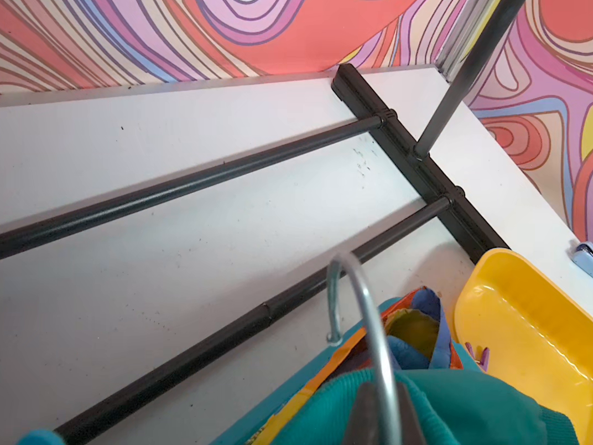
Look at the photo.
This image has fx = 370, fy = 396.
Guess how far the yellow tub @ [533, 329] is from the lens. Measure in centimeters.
Maybe 43.1 centimeters.
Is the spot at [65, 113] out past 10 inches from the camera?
Yes
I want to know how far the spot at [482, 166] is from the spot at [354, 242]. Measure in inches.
They're about 11.8 inches apart.
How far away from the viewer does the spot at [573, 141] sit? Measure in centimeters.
The spot at [573, 141] sits about 56.6 centimeters away.
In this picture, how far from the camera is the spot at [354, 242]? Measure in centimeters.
Close to 46.1 centimeters.
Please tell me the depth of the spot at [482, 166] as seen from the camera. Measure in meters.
0.590 meters or so.
